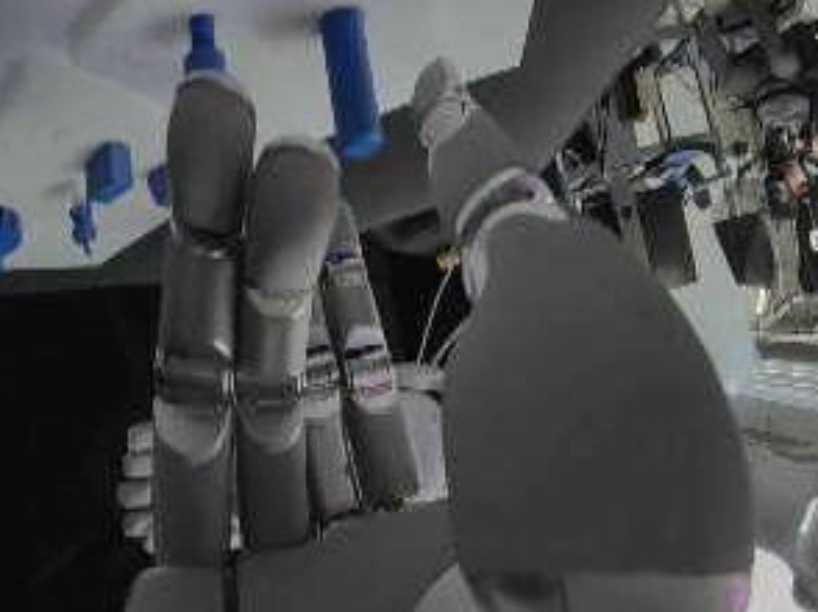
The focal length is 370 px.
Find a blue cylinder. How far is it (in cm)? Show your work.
Pixel: (340, 26)
Edges: (340, 7), (361, 158)
Size in pixels = √((361 − 340)² + (158 − 7)²) = 152 px
Real size ≈ 4.7 cm
Depth = focal length × real size ÷ size in pixels = 370 × 4.7 ÷ 152 = 11.4 cm
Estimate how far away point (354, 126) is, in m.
0.119
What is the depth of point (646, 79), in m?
1.054
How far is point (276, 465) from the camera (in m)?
0.080
